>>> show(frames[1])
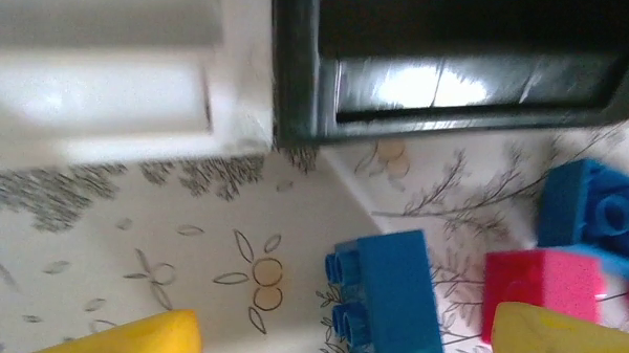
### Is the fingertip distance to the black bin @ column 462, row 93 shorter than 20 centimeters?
Yes

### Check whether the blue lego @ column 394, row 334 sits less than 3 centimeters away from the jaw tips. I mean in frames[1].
Yes

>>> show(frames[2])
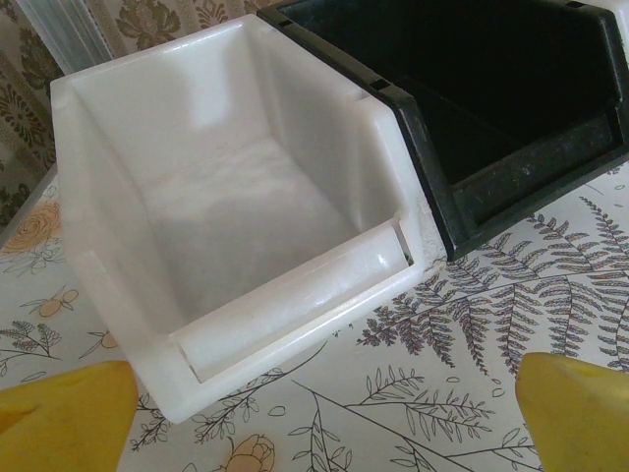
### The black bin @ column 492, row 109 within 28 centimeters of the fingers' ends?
Yes

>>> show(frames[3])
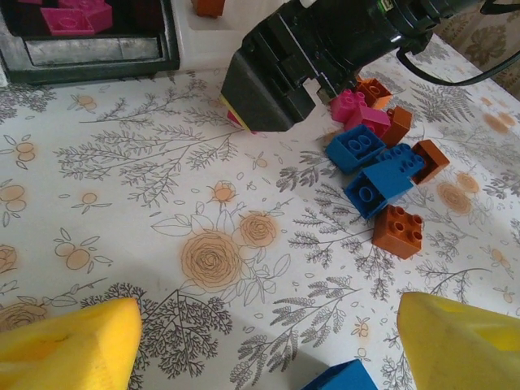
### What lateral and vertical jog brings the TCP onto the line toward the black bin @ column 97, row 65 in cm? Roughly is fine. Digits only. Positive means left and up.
(+13, +6)

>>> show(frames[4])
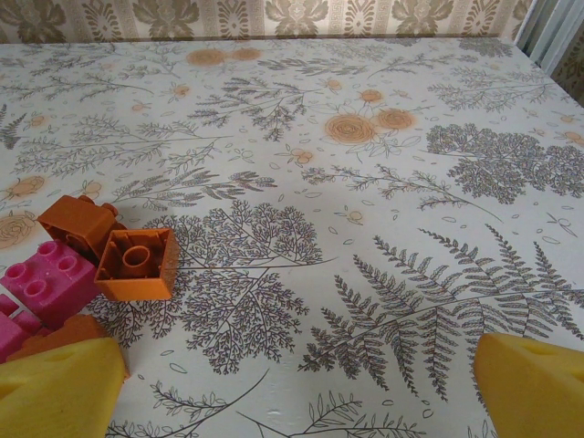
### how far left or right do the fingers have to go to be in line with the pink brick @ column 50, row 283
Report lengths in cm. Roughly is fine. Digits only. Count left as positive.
+12

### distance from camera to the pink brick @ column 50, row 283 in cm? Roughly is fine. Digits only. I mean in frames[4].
17

